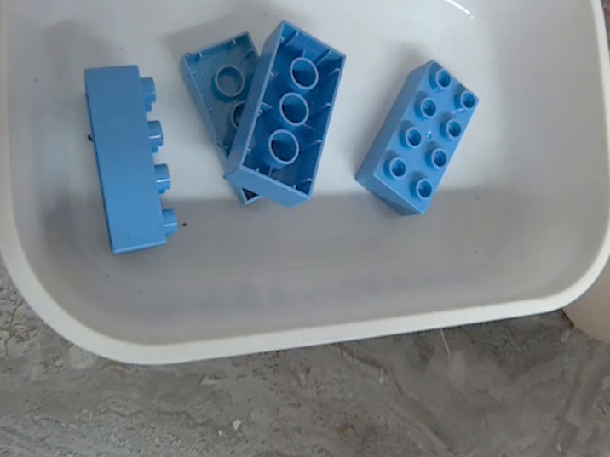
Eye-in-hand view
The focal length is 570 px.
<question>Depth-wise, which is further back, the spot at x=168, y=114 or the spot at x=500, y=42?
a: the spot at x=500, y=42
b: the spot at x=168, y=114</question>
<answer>a</answer>
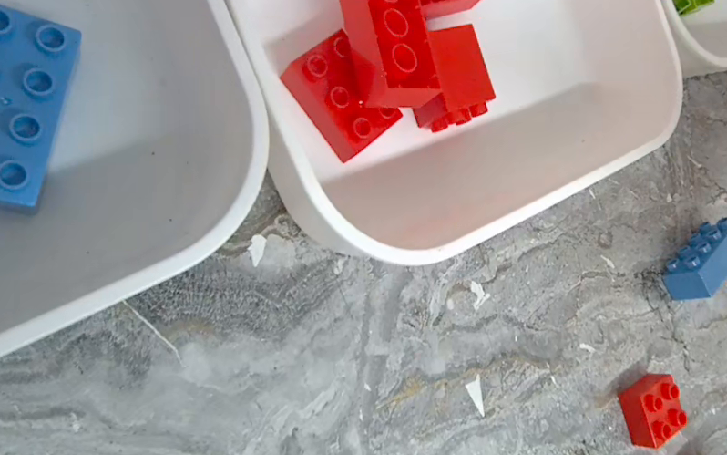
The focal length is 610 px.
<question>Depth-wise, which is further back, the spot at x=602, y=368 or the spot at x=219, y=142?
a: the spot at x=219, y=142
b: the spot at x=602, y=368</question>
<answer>b</answer>
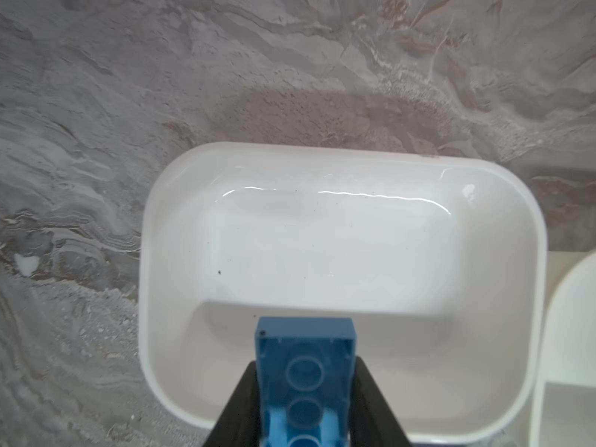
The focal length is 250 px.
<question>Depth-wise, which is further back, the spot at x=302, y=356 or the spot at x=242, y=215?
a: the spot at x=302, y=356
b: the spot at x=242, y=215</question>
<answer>b</answer>
